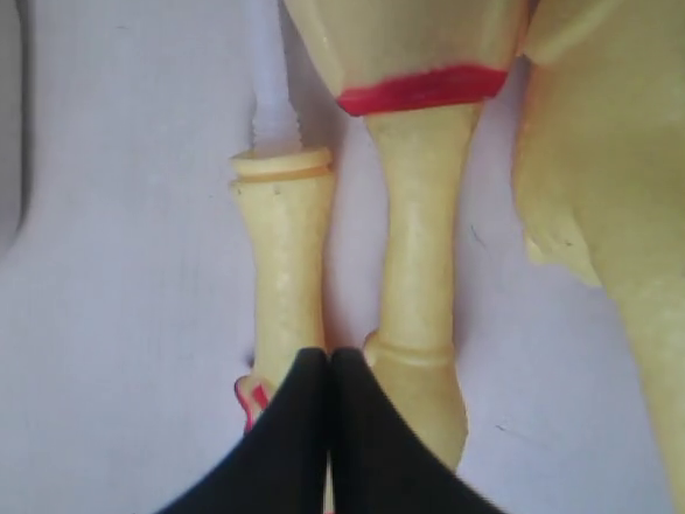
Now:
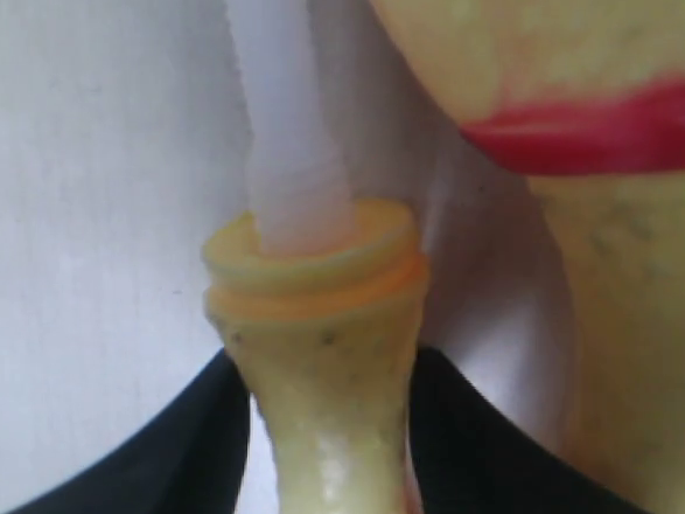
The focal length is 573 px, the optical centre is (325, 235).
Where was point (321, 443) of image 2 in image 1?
[274, 251]
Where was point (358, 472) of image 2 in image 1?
[294, 268]
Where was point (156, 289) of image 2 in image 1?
[197, 193]
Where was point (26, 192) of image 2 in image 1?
[131, 137]
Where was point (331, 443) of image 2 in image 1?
[281, 251]
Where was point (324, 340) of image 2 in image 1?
[279, 195]
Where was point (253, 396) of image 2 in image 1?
[246, 231]
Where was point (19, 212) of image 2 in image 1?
[126, 148]
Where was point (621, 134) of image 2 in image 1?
[379, 96]
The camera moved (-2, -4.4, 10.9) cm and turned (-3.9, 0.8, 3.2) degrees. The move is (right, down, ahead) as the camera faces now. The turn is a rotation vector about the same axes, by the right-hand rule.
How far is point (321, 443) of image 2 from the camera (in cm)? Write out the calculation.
Match in image 1: (274, 251)
Lens distortion: small
Without the rotation = (274, 251) rotated by (3.9, -0.8, -3.2) degrees = (266, 215)
Parallax in y = 215 - 443 = -228 px
Pixels from centre = 215 - 235 = -20 px
Depth = (focal length * move down - pixels from centre * move ahead) / parallax = (573 * (-4.4) - (-20) * 10.9) / (-228) = (-2521.2 - (-218)) / (-228) = -2303.2 / (-228) = 10.1 cm
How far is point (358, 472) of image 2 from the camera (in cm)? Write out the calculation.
Match in image 1: (294, 268)
Lens distortion: small
Without the rotation = (294, 268) rotated by (3.9, -0.8, -3.2) degrees = (287, 231)
Parallax in y = 231 - 472 = -241 px
Pixels from centre = 231 - 235 = -4 px
Depth = (focal length * move down - pixels from centre * move ahead) / parallax = (573 * (-4.4) - (-4) * 10.9) / (-241) = (-2521.2 - (-43.6)) / (-241) = -2477.6 / (-241) = 10.3 cm
